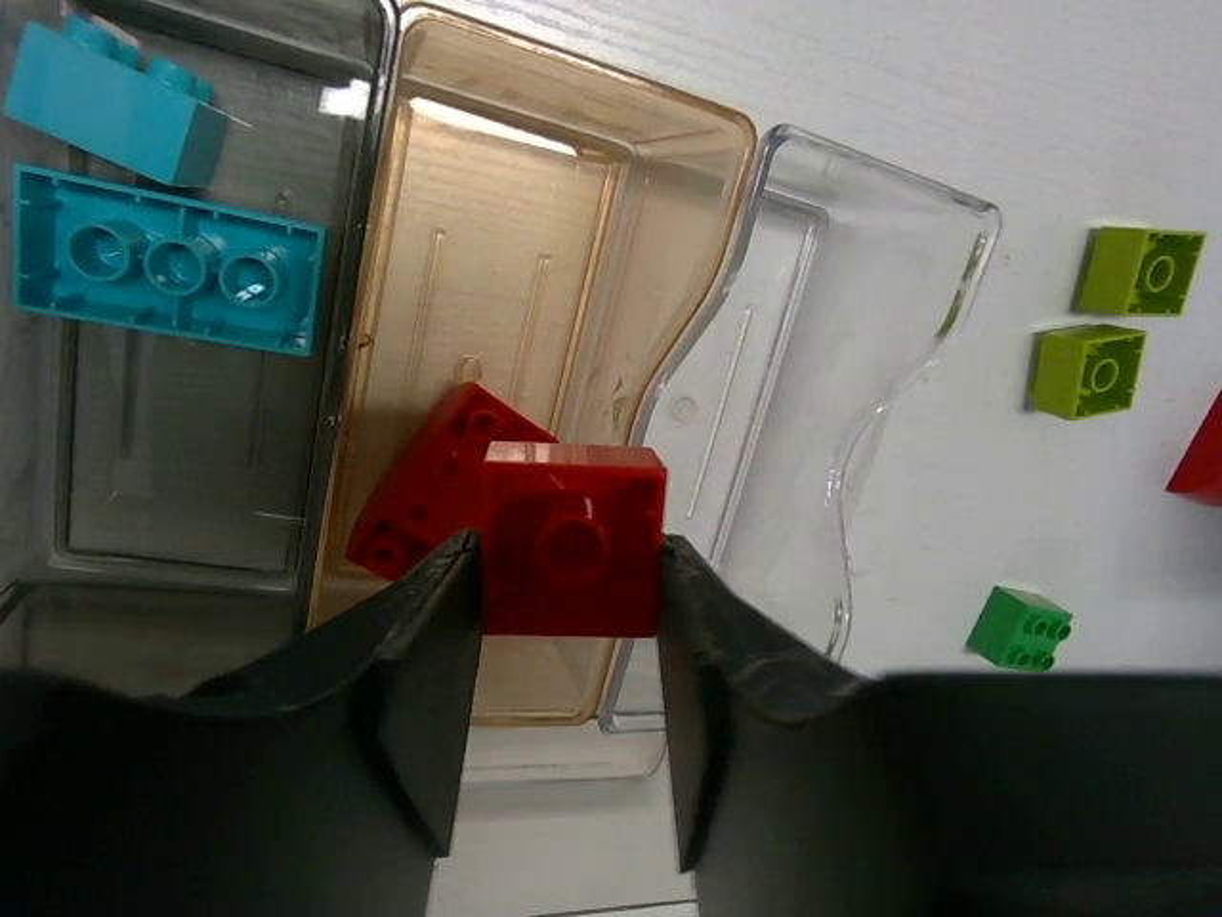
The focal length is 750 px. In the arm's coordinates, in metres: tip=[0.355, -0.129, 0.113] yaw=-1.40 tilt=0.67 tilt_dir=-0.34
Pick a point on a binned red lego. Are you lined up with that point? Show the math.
Binned red lego: pixel (569, 520)
Going straight down, the gripper lands at: (569, 550)
Error right in the image ≈ -0.006 m
Error up in the image ≈ 0.013 m
Image right, in the arm's axes = (cos(yaw), sin(yaw)) = (cos(-1.40), sin(-1.40)) = (0.170, -0.985)
Image up, in the arm's axes = (-sin(yaw), cos(yaw)) = (0.985, 0.170)
Move = error right × image right + error up × image up = -0.006 × (0.170, -0.985) + 0.013 × (0.985, 0.170) = (0.012, 0.008) m
New position = tip + move = (0.355, -0.129) + (0.012, 0.008) = (0.367, -0.121) m
Length of the move = √(0.012² + 0.008²) = 0.014 m
Lined up (within 0.02 m)? 0.014 < 0.02, so yes
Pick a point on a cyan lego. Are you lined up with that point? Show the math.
Cyan lego: pixel (125, 256)
Going straight down, the gripper lands at: (569, 550)
Error right in the image ≈ -0.083 m
Error up in the image ≈ 0.056 m
Image right, in the arm's axes = (cos(yaw), sin(yaw)) = (cos(-1.40), sin(-1.40)) = (0.170, -0.985)
Image up, in the arm's axes = (-sin(yaw), cos(yaw)) = (0.985, 0.170)
Move = error right × image right + error up × image up = -0.083 × (0.170, -0.985) + 0.056 × (0.985, 0.170) = (0.041, 0.091) m
New position = tip + move = (0.355, -0.129) + (0.041, 0.091) = (0.396, -0.038) m
Length of the move = √(0.041² + 0.091²) = 0.100 m
Lined up (within 0.02 m)? 0.100 ≥ 0.02, so no
